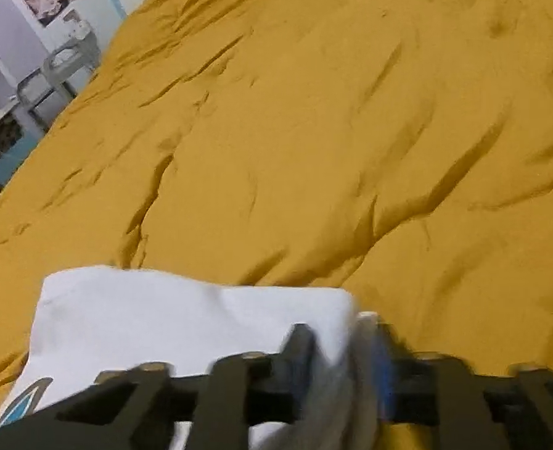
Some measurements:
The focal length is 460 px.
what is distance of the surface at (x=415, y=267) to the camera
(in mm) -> 173
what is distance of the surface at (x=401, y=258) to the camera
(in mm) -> 181
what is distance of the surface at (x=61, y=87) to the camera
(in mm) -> 1574
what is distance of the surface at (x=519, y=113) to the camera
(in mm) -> 196
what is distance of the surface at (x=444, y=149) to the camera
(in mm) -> 208
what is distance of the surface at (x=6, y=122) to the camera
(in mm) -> 1712
